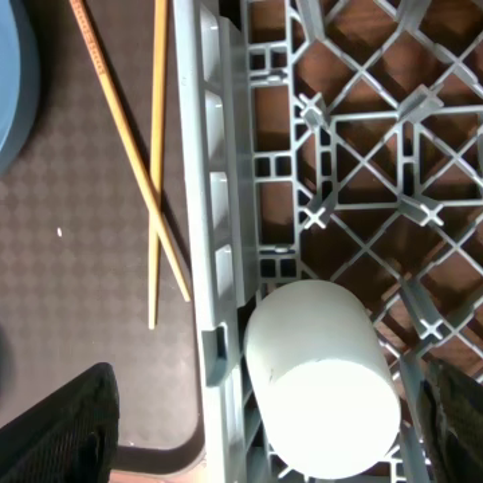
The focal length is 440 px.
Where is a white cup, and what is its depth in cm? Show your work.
Pixel: (317, 366)
Edge pixels: (258, 401), (383, 358)
Apparent size = √((383 - 258)² + (401 - 358)²) = 132 px
Physical size ≈ 5.8 cm
Depth = focal length · physical size / apparent size = 440 · 5.8 / 132 = 19.3 cm
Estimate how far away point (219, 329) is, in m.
0.232
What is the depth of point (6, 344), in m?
0.357
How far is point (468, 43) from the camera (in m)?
0.255
